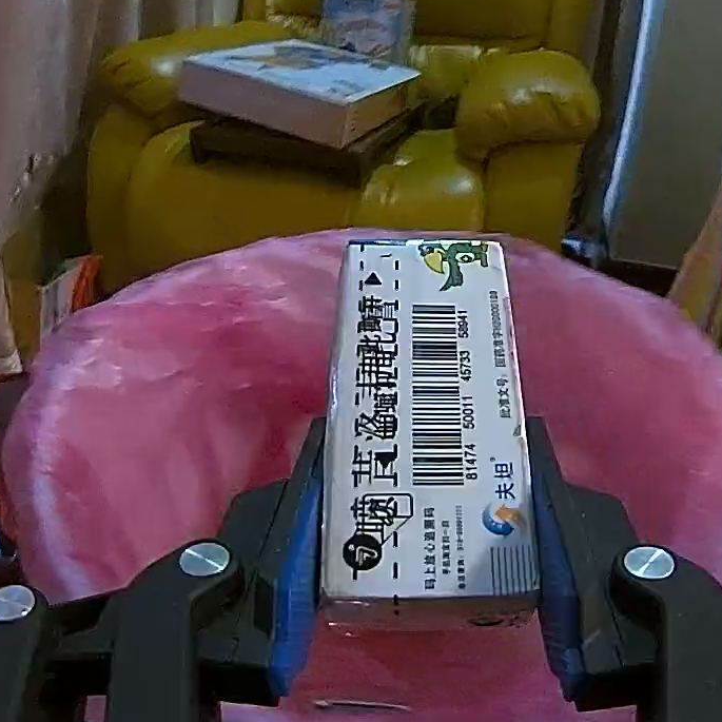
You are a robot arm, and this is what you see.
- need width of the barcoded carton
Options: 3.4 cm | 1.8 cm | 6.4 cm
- 3.4 cm
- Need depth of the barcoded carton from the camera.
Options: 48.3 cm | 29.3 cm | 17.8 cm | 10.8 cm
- 10.8 cm
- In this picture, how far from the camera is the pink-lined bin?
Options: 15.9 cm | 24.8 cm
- 24.8 cm
